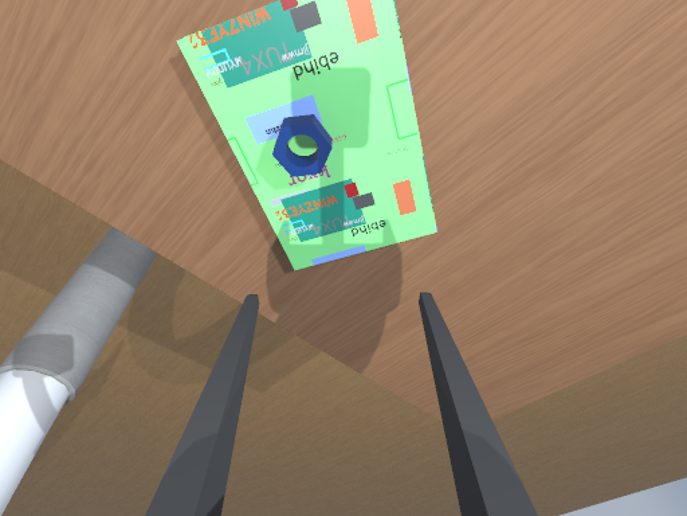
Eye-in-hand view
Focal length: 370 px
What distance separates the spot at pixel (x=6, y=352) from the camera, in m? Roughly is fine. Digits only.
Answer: 1.86
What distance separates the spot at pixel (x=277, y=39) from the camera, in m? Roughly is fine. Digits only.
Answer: 0.25
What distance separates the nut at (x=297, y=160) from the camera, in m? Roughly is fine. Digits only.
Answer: 0.29
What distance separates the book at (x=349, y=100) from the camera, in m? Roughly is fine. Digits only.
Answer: 0.27
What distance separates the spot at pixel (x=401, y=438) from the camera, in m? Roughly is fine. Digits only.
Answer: 2.58
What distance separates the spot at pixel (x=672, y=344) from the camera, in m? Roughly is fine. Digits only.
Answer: 2.04
